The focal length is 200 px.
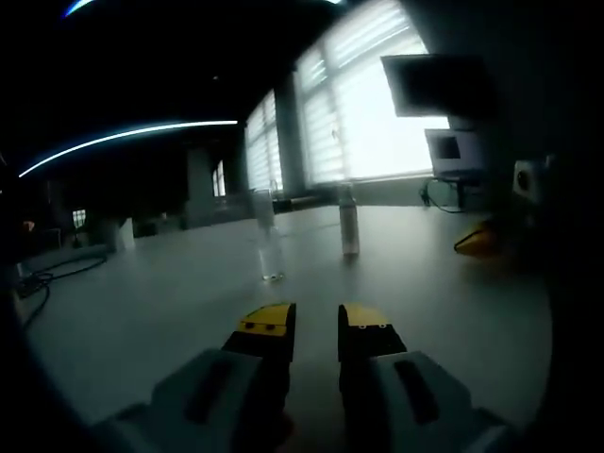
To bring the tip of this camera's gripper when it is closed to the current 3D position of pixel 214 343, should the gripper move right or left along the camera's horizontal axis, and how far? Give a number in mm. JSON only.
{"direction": "left", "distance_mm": 77}

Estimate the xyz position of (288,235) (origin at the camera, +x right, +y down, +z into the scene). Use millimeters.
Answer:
(-53, 48, 559)

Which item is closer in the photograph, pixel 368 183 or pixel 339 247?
pixel 339 247

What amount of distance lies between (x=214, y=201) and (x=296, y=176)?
4.492 ft

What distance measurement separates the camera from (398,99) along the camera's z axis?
74.6 centimetres

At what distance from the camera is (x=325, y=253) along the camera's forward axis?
367mm

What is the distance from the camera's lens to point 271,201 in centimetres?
26.6

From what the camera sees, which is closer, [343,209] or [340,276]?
[340,276]

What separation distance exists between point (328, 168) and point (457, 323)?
6.184 feet

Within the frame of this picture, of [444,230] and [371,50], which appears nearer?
[444,230]

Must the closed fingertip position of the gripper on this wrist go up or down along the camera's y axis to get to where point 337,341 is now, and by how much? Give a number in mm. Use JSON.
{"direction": "down", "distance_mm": 45}

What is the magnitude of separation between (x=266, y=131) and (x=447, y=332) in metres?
3.146

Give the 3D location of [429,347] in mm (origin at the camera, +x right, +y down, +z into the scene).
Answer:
(88, 93, 102)

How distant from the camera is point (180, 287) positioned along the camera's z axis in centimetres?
25.0

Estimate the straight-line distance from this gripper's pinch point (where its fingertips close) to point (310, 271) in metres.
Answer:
0.167

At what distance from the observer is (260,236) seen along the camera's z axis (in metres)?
0.264

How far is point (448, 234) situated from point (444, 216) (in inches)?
9.06

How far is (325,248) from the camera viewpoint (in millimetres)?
399

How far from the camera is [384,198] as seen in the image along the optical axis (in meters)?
1.449

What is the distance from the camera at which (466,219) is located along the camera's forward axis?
44.2 centimetres

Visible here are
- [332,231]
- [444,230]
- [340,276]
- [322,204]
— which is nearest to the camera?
[340,276]

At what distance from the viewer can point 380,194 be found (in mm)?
1472

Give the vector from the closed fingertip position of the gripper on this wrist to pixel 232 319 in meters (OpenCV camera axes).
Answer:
(-0.073, 0.052, 0.050)

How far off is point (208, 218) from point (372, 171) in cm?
123.2

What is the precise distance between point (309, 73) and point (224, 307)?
2.407 meters

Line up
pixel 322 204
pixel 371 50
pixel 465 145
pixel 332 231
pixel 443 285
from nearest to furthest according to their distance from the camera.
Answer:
pixel 443 285
pixel 332 231
pixel 465 145
pixel 371 50
pixel 322 204

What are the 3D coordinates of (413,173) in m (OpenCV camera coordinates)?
(0.722, -0.305, 1.209)
